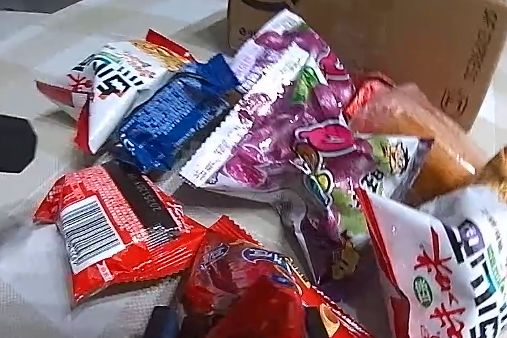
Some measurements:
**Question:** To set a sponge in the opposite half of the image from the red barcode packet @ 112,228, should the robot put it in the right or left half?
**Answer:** right

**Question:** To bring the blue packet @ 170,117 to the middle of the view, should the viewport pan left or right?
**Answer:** left

